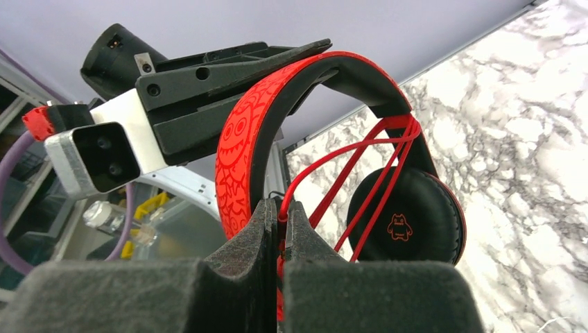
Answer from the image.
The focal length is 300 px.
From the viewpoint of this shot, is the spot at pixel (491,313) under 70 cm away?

yes

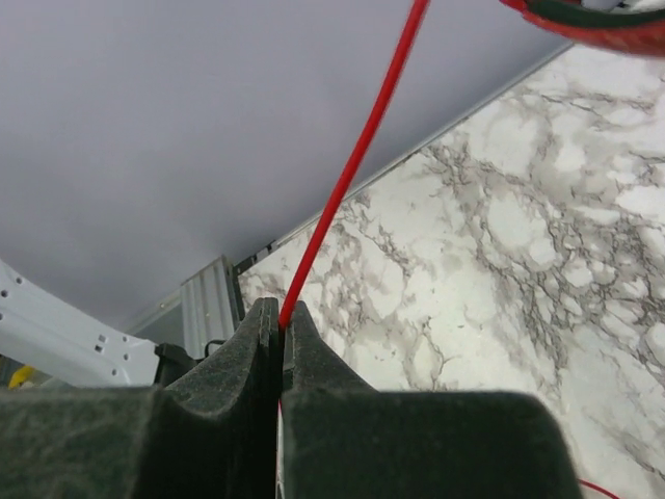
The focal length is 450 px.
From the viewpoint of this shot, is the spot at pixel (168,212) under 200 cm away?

yes

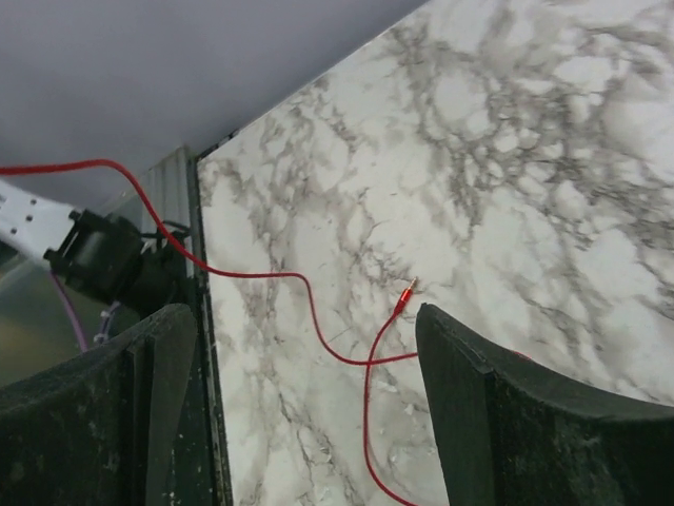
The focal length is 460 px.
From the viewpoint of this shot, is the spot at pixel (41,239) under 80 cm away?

yes

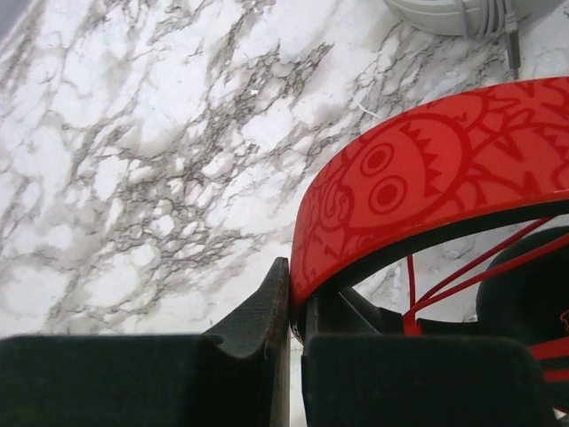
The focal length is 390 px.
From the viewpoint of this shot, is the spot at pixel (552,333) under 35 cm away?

yes

